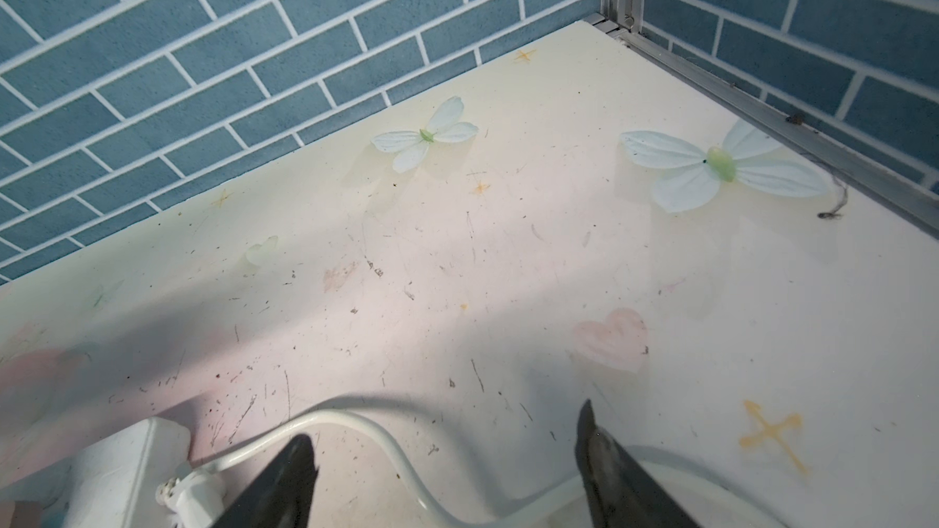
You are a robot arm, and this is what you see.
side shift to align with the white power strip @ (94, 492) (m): left 0.19
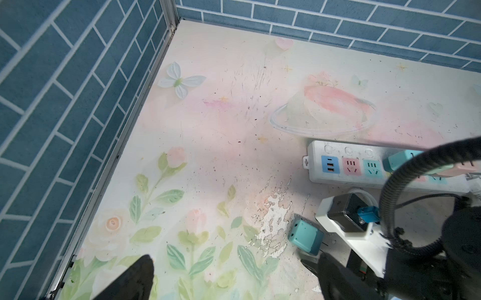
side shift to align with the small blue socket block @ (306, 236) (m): right 0.12
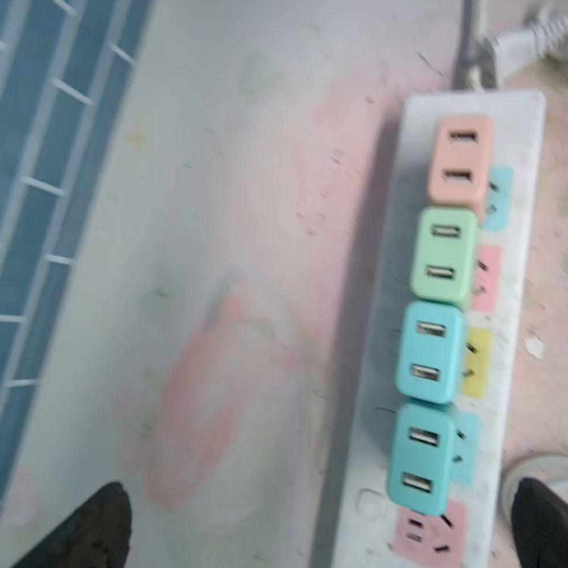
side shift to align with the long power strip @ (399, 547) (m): right 0.04
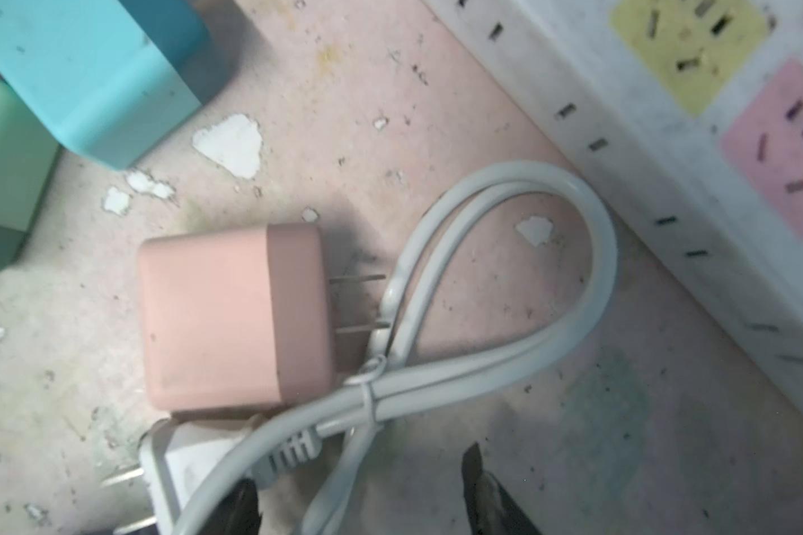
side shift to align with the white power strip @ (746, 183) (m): right 0.10
